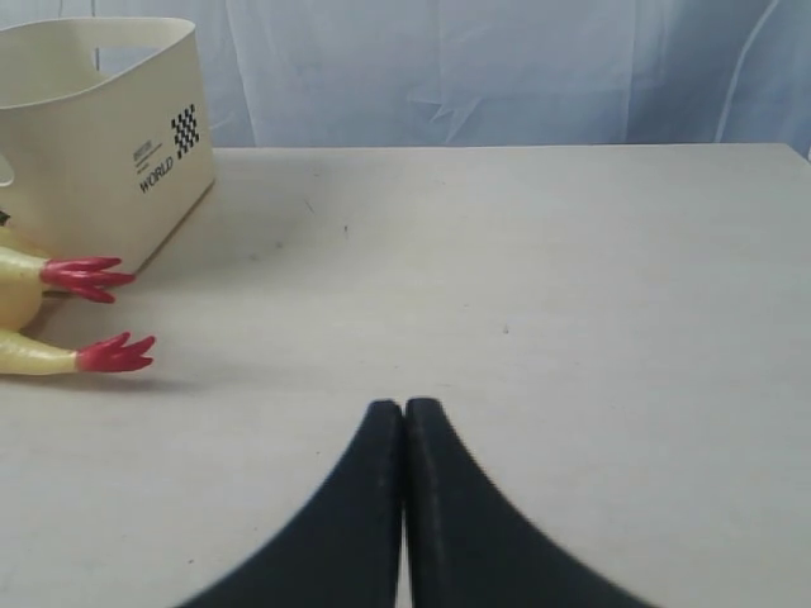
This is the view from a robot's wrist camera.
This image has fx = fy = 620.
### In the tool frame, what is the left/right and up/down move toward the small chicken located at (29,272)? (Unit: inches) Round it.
left 8, then down 2

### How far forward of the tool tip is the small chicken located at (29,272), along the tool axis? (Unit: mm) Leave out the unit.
235

